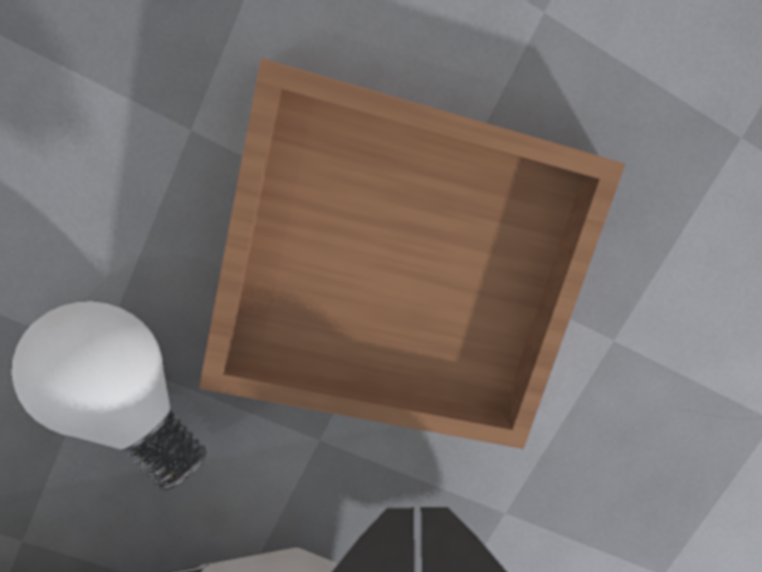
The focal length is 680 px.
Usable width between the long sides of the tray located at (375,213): 5.4 centimeters
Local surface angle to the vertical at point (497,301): 90°
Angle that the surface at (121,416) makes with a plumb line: 56°
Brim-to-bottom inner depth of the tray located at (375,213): 0.9 centimeters
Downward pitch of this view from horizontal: 74°
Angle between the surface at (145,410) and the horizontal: 50°
